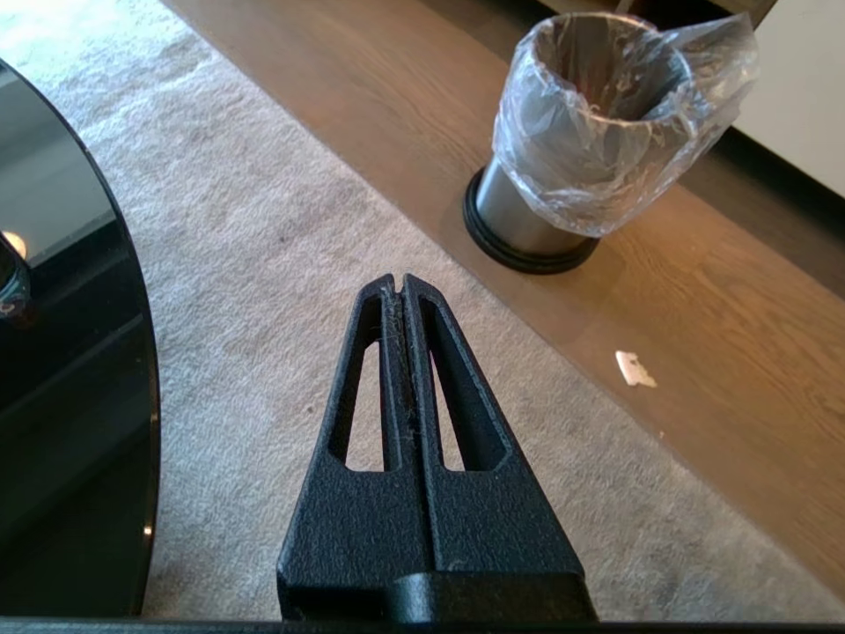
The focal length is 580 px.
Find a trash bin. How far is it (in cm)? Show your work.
Location: (576, 141)
Opposite edges: (523, 39), (666, 187)
Size in the image = √((666 - 523)² + (187 - 39)²) = 206 px
Real size ≈ 24.6 cm
Distance from the camera = focal length · real size / size in the image = 580 · 24.6 / 206 = 69.3 cm
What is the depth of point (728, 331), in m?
0.870
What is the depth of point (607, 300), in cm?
88.5
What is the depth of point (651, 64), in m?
0.718
